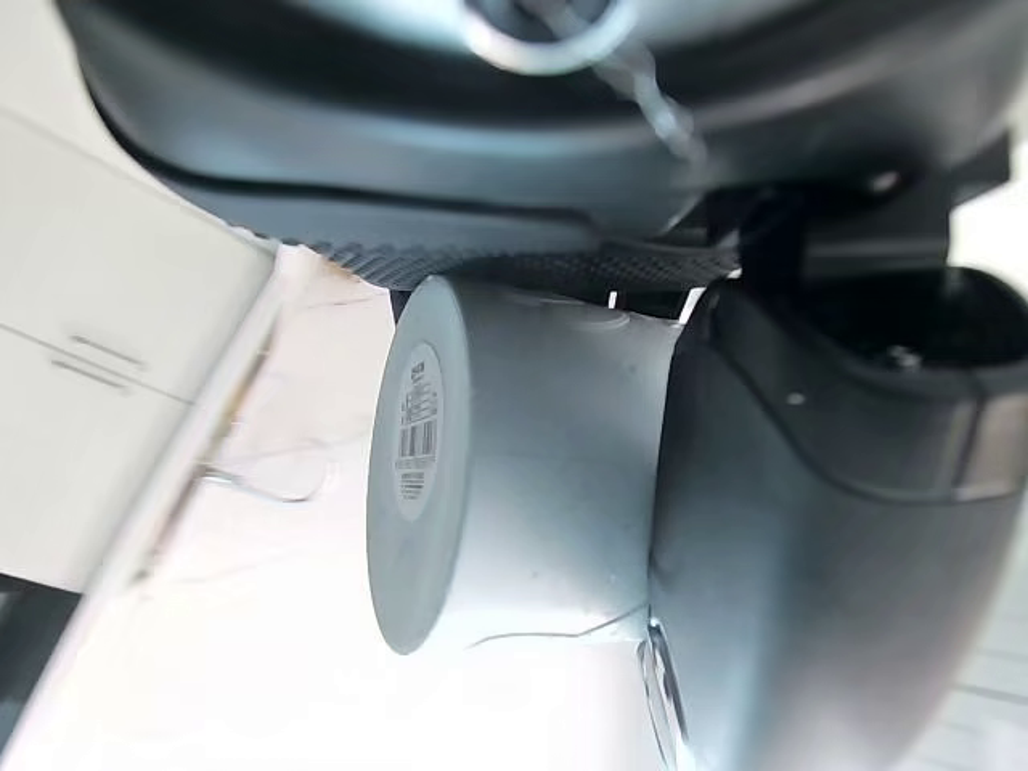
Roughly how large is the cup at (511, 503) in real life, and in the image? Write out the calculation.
True size ≈ 5.3 cm
Endpoints: (494, 640), (538, 294)
Apparent size = √((538 − 494)² + (640 − 294)²) = 349 px
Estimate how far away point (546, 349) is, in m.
0.07
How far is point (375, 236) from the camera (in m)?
0.06
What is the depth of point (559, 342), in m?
0.07
